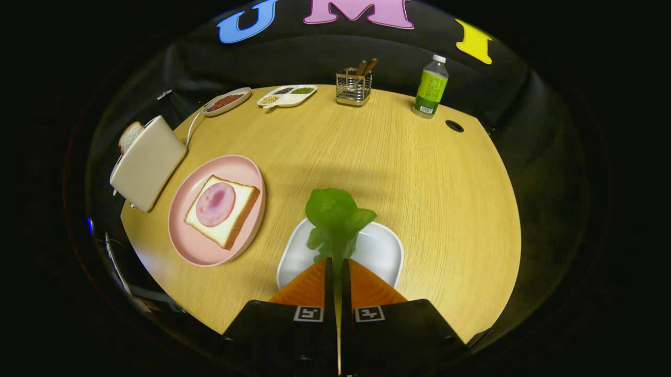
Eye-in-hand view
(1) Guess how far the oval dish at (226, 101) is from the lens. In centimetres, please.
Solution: 43.2 cm
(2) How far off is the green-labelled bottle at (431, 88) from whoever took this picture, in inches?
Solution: 10.6 in
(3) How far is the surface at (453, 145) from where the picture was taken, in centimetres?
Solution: 30.4 cm
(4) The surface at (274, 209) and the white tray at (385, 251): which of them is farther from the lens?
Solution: the surface at (274, 209)
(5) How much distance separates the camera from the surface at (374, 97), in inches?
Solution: 16.0 in
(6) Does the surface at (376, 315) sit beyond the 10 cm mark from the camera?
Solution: no
